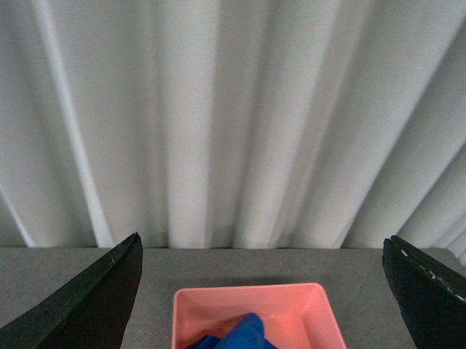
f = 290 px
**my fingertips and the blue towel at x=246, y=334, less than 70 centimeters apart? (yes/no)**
yes

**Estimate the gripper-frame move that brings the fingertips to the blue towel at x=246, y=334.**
right: 1.3 centimeters, down: 37.7 centimeters, forward: 19.7 centimeters

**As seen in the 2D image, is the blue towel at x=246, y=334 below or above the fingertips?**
below

